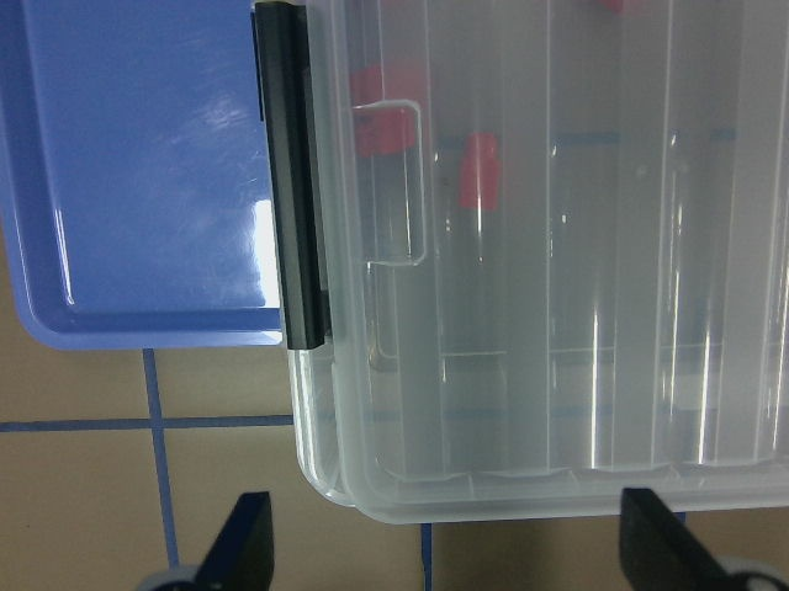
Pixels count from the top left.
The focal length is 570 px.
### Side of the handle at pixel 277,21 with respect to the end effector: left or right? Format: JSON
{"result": "left"}

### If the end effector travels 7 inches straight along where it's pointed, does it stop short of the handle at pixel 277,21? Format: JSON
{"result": false}

